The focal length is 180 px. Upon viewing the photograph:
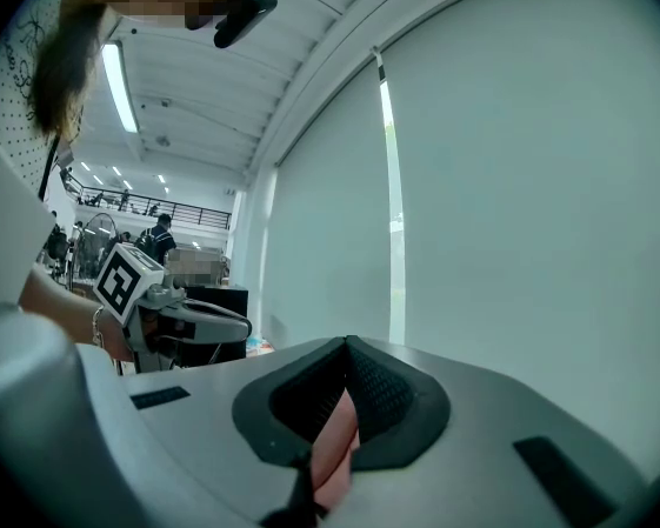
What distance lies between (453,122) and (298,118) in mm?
1570

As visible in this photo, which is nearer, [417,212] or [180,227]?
[417,212]

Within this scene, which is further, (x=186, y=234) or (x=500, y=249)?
(x=186, y=234)

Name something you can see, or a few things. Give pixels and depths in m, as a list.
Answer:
- wall (327, 226): 0.955 m

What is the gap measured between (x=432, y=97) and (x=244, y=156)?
282.1 cm

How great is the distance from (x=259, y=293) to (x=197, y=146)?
2.331 meters

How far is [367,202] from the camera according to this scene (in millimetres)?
715

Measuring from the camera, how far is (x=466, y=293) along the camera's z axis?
379mm

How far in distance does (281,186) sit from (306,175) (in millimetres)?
647

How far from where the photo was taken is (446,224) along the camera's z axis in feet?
1.424

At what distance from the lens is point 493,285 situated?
32.3 centimetres

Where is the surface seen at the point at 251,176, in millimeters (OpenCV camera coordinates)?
(-1338, -1423, 2656)

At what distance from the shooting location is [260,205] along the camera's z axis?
206.0 centimetres

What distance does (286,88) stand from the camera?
1.286m

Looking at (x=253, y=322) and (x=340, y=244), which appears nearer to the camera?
(x=340, y=244)

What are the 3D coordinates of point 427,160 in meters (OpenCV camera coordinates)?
(0.323, -0.344, 0.483)

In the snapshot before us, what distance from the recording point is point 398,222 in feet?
1.900

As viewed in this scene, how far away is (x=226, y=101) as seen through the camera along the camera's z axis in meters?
1.355
